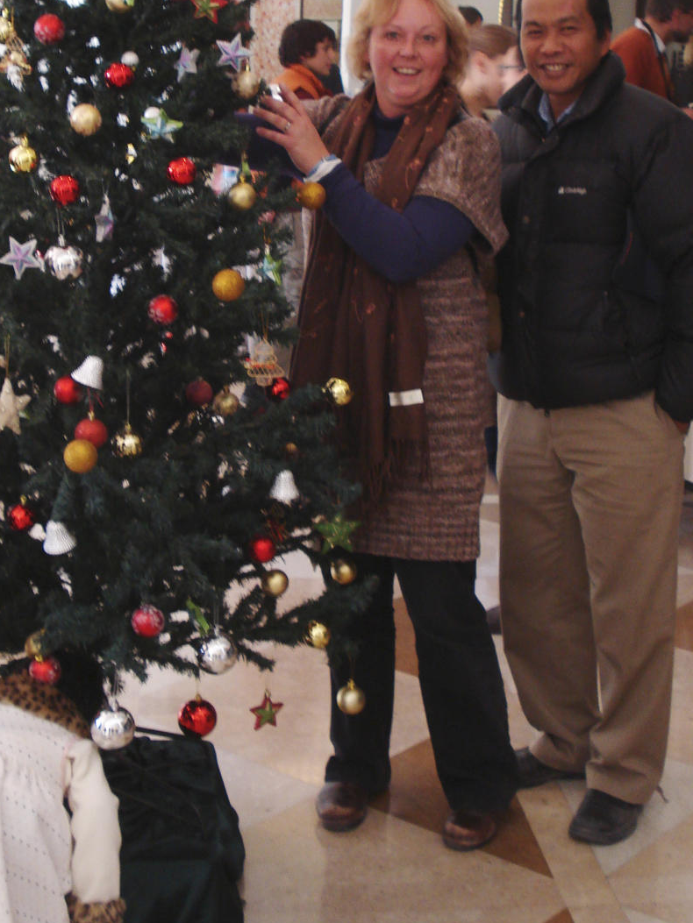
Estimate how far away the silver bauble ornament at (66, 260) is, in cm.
167.0
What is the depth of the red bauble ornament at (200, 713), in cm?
183.1
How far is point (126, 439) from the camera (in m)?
1.709
